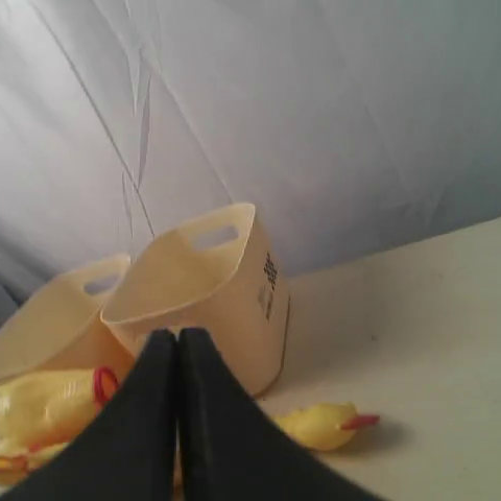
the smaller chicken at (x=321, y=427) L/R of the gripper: Right
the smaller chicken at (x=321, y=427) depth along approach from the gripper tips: 245 millimetres
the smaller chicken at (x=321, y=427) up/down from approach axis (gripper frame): 235 millimetres down
